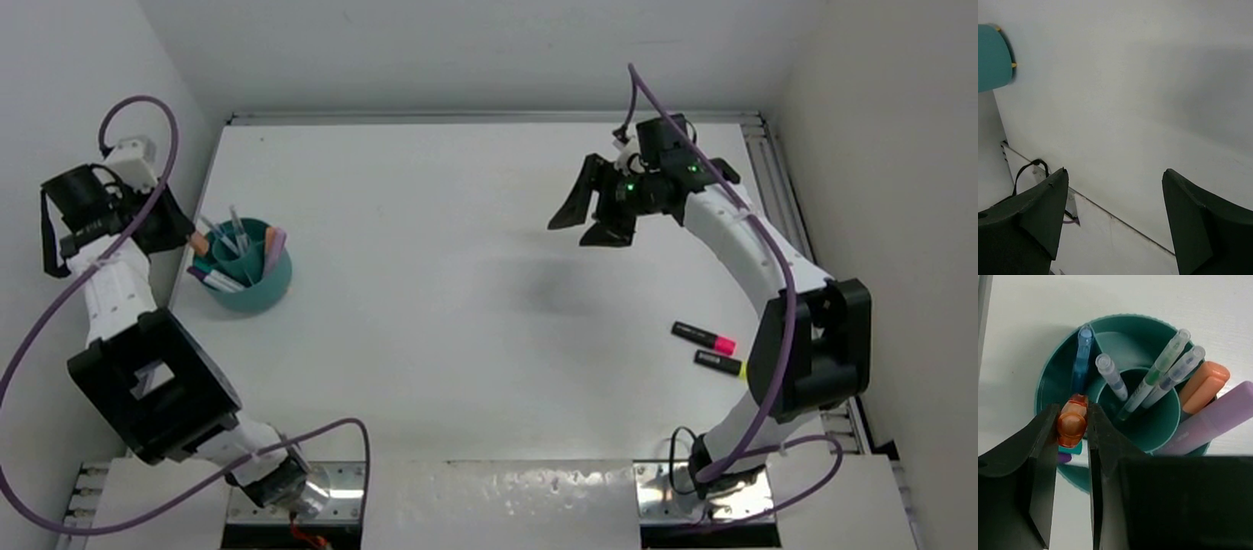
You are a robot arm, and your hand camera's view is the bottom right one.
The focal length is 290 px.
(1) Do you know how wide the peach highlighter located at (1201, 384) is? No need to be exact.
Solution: 22 millimetres
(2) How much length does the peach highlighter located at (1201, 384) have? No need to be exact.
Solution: 48 millimetres
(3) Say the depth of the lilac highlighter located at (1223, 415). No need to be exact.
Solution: 214 millimetres
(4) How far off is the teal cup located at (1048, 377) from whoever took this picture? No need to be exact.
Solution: 227 millimetres
